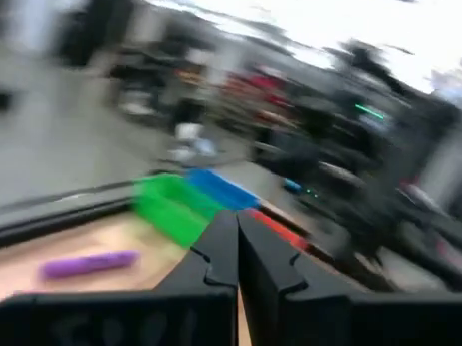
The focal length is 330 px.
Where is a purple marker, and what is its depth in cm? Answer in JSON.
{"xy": [58, 269], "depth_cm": 30.6}
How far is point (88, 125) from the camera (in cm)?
252.2
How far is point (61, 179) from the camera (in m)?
1.788
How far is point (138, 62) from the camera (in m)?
3.179
